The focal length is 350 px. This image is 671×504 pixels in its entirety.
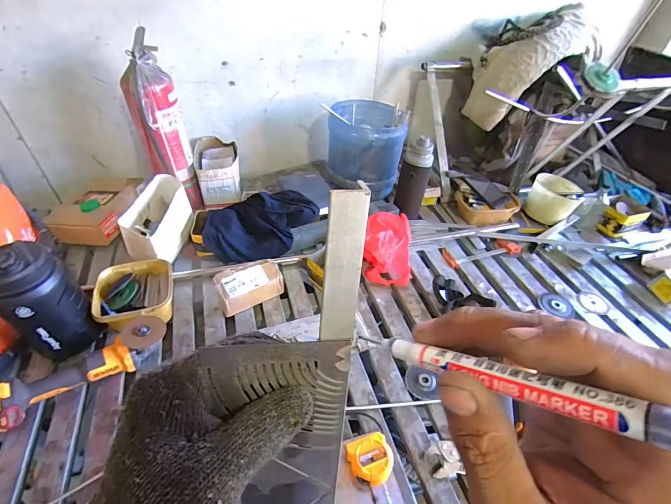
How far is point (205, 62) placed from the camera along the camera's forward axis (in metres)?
1.114

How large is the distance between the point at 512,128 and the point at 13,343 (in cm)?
157.8

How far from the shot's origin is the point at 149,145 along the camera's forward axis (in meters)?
1.002

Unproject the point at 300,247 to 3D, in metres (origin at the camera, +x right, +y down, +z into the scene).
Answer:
(-0.107, -0.013, 1.077)

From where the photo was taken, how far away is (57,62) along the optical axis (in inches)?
38.86

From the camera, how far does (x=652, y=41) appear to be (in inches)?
54.99

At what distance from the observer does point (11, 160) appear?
1.097 metres

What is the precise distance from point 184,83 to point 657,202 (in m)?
1.659

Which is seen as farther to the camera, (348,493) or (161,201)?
(161,201)

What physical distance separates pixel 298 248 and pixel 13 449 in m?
0.757

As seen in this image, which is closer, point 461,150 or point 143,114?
point 143,114

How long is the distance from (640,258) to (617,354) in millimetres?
1253

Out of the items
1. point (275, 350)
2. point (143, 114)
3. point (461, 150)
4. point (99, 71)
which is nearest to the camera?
point (275, 350)

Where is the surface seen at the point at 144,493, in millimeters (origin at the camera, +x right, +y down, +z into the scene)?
(-93, 117, 169)

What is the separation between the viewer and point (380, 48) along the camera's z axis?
1262 mm

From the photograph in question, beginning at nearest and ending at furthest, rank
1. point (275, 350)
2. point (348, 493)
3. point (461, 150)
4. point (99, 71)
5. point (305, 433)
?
point (275, 350) → point (305, 433) → point (348, 493) → point (99, 71) → point (461, 150)

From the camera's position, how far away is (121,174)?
49.19 inches

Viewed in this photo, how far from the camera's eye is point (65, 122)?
1.096m

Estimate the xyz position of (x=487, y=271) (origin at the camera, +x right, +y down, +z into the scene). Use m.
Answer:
(0.473, 0.062, 1.084)

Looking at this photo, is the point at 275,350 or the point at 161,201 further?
the point at 161,201

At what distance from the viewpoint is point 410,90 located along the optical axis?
1387 mm

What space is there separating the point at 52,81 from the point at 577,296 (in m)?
1.639

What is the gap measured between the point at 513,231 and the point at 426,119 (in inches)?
22.89
